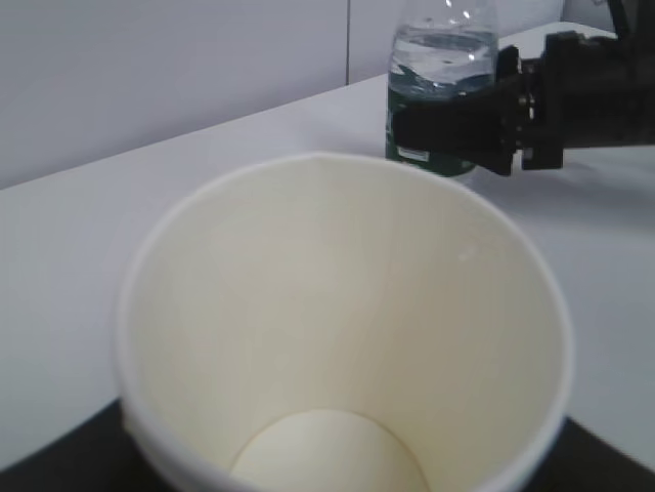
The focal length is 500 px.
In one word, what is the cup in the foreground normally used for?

Drinking

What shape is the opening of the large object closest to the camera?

Its opening is round.

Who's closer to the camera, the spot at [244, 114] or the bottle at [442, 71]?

the bottle at [442, 71]

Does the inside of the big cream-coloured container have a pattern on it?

No, its inside is plain and smooth with no pattern.

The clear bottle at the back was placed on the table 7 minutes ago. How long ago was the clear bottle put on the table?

7 minutes ago

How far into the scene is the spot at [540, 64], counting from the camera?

~10.9 inches

